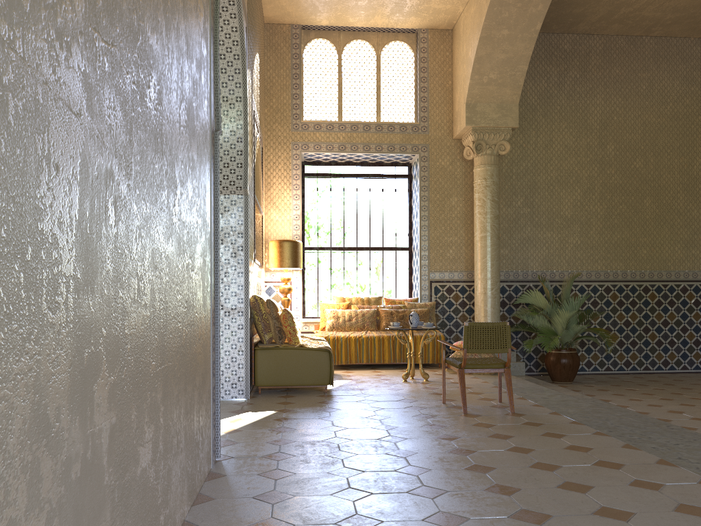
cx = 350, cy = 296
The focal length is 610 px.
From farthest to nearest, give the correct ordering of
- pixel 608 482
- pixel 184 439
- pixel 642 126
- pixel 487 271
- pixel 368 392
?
pixel 642 126 > pixel 487 271 > pixel 368 392 > pixel 608 482 > pixel 184 439

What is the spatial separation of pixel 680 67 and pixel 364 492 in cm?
1497

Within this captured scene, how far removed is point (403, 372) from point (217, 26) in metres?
8.23

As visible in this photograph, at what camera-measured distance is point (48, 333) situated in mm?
1922

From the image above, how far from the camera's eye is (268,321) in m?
9.89

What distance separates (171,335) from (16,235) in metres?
2.11

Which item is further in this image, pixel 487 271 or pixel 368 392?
pixel 487 271

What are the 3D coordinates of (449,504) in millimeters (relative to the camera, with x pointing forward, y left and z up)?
(4478, -731, -1533)

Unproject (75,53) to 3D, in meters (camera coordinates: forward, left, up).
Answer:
(2.16, 0.98, 0.87)

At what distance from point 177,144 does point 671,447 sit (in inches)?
217

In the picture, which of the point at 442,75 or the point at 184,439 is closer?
the point at 184,439

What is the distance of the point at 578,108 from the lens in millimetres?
14847

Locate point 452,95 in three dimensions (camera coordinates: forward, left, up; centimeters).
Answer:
(1458, -245, 484)

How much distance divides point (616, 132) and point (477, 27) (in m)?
4.83

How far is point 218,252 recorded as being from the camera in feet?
18.8

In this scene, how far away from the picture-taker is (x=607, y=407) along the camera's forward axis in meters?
9.39

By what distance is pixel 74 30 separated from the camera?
7.06 feet

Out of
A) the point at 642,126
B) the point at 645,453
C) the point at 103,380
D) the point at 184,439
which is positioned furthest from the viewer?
the point at 642,126

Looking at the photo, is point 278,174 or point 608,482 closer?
point 608,482

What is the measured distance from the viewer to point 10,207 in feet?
5.48

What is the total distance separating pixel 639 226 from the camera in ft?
49.1

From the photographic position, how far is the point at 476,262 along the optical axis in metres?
13.9

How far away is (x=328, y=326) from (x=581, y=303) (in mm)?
5540
